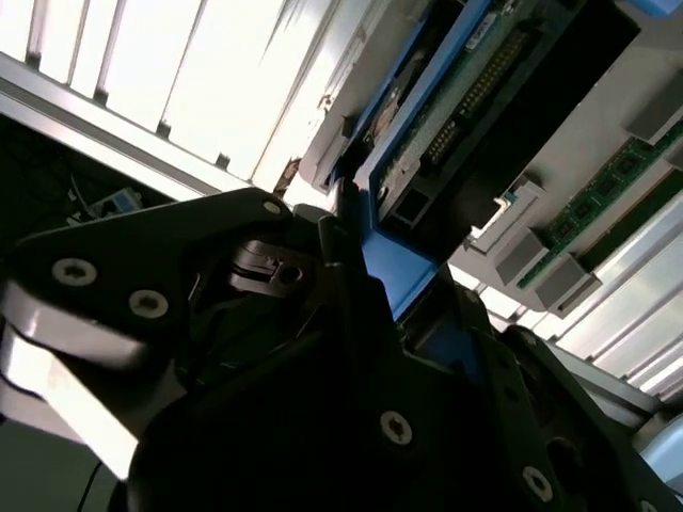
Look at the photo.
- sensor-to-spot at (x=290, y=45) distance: 23.1 centimeters
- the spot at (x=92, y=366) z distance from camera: 6.7 centimeters
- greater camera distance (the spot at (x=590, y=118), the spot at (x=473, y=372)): The spot at (x=590, y=118)
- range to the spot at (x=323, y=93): 24.4 centimeters
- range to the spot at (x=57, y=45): 23.5 centimeters
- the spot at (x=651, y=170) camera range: 24.8 centimeters
